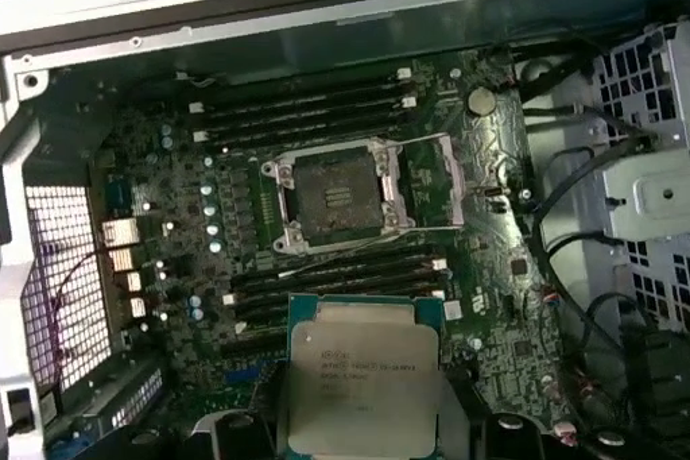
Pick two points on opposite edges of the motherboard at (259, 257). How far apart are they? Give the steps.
Real span ~ 28.7 cm
Opposite edges: (113, 269), (521, 238)
Span in pixels = sqrt((521 - 113)**2 + (269 - 238)**2) = 409 px
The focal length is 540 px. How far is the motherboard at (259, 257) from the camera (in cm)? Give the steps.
Depth = focal length * real span / span in pixels = 540 * 28.7 / 409 = 37.9 cm
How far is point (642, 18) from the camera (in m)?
0.371
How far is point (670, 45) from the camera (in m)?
0.312
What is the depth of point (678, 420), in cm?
31.2
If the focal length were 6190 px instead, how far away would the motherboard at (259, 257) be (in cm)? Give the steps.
Depth = focal length * real span / span in pixels = 6190 * 28.7 / 409 = 434.4 cm
